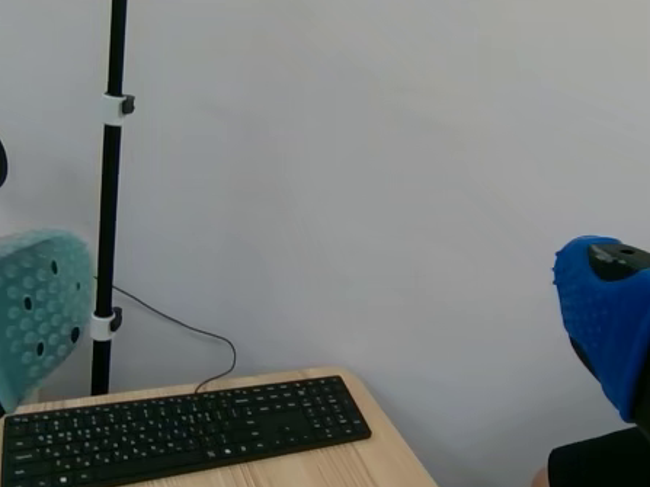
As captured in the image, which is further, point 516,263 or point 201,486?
point 516,263

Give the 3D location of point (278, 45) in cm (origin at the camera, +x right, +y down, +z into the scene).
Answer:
(-6.1, -26.4, 76.4)

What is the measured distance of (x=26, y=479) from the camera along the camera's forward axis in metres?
0.59

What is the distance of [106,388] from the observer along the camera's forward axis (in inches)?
31.27

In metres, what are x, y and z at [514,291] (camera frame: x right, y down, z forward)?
(0.261, 0.066, 0.766)

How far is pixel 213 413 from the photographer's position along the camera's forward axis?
2.357 feet

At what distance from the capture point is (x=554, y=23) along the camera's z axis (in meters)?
0.66

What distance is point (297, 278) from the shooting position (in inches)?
34.05

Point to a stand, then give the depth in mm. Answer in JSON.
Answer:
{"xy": [114, 143], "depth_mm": 689}

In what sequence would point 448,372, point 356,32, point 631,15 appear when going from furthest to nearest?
point 448,372 > point 356,32 > point 631,15

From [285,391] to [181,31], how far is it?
1.683 ft

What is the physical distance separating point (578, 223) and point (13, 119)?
862mm

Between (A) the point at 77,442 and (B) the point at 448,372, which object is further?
(B) the point at 448,372

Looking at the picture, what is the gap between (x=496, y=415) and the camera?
82.9 cm

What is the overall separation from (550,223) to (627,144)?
13.5 cm

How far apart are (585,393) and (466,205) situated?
1.048ft

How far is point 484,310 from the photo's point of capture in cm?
78.7

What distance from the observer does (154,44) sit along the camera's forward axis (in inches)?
32.09
